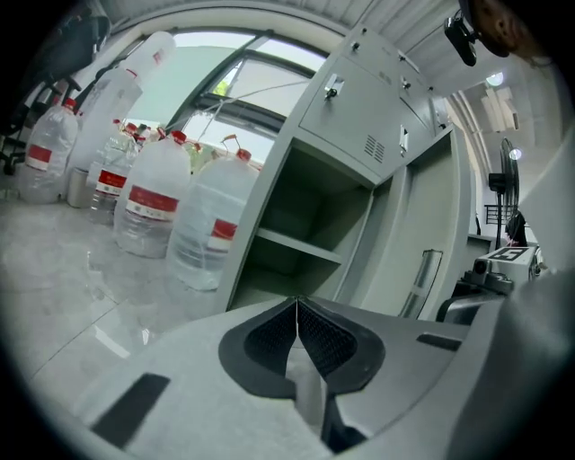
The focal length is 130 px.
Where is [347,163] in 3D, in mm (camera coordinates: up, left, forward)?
(155, -131, 287)

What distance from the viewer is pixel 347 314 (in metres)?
0.075

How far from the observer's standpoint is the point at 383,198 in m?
0.312

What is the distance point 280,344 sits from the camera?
3.07 inches

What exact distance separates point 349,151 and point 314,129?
10.0 centimetres

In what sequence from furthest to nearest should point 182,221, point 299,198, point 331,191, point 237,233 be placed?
point 299,198
point 331,191
point 182,221
point 237,233

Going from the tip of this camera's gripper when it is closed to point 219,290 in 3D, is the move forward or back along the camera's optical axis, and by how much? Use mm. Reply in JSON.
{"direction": "forward", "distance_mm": 137}

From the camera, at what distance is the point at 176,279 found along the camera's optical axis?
0.344 meters

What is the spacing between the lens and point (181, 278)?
1.150ft

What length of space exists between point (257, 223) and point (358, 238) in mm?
267

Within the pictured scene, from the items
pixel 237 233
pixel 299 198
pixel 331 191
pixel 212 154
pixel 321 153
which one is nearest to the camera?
pixel 237 233

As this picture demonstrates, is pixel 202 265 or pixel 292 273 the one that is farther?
pixel 292 273

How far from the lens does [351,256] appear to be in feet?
1.146

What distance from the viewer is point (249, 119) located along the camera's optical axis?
2.825 feet

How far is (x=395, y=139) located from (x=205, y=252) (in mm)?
690

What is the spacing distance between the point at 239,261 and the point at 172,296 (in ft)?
0.906

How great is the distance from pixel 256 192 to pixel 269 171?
0.166ft

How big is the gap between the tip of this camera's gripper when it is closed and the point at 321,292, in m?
0.348

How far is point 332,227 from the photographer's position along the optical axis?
49.7 cm

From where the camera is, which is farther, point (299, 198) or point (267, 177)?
point (299, 198)

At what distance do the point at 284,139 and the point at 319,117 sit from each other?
11.3 centimetres

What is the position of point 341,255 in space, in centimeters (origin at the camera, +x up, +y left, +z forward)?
(-7.7, -15.1, 39.0)

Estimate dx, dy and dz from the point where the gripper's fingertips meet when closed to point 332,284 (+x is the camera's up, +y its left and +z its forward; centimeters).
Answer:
(-10.6, -11.3, 26.4)

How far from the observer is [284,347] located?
0.081 meters

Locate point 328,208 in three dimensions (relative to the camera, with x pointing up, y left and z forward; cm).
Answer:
(9.4, -16.2, 58.1)

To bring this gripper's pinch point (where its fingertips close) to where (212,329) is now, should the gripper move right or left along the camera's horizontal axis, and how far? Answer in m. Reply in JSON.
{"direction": "left", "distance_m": 0.050}

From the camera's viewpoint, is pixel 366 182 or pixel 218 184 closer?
pixel 366 182
